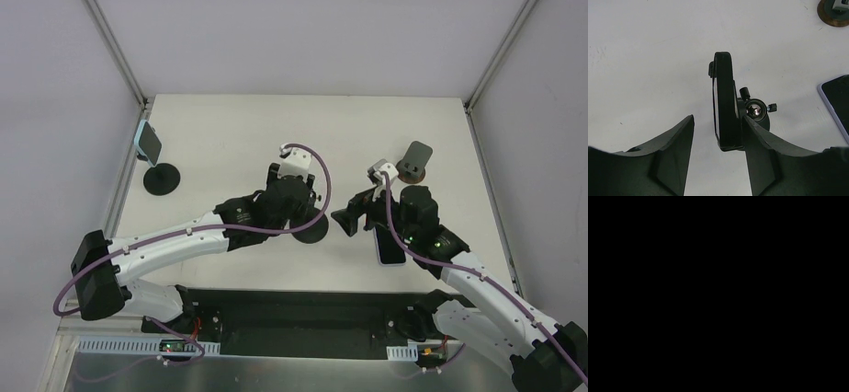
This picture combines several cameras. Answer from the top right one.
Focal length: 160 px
If I wanted my jaws lined up with the dark phone at pixel 837,102, how far would I slide sideways?
It comes to 0.251 m to the right.
How far is it, along the gripper's heading, from the fingertips to the dark phone at pixel 837,102?
0.127 m or so.
